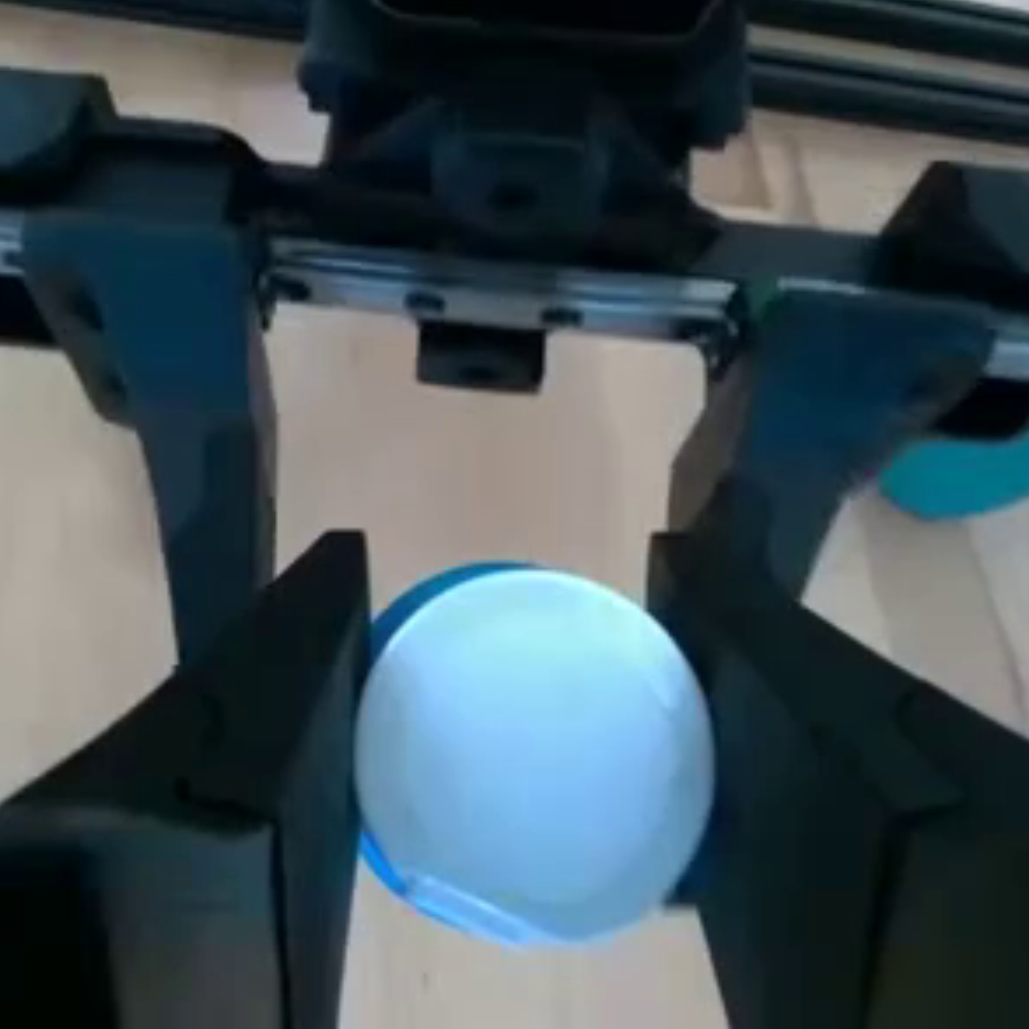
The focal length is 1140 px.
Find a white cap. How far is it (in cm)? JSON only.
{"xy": [530, 719], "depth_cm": 8.3}
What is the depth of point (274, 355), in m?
0.39
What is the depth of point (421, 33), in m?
0.15
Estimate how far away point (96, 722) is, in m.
0.32
